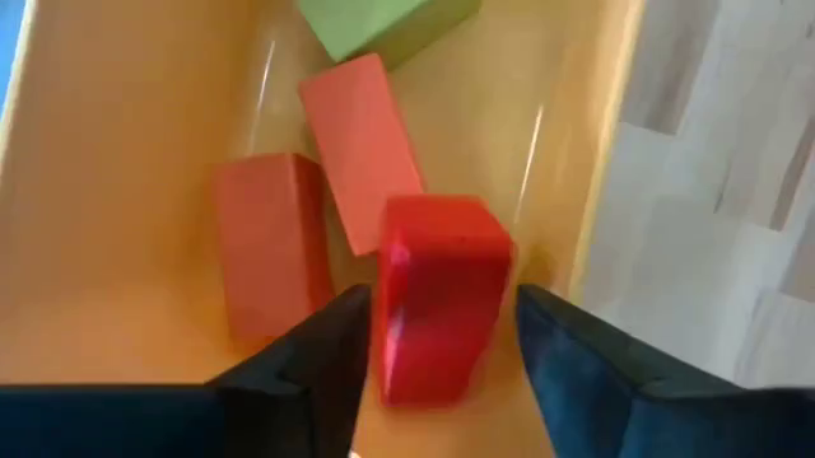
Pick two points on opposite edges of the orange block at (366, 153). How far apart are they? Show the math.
True size ≈ 2.8 cm
Opposite edges: (323, 168), (408, 140)
Size in the image = √((408 − 323)² + (168 − 140)²) = 89 px
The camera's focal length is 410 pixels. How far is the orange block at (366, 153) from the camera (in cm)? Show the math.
Depth = focal length × true size / size in the image = 410 × 2.8 / 89 = 12.9 cm
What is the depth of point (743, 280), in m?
0.147
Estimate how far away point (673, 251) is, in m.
0.150
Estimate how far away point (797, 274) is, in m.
0.145
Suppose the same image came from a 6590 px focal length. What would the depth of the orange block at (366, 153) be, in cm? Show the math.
Depth = focal length × true size / size in the image = 6590 × 2.8 / 89 = 207.3 cm
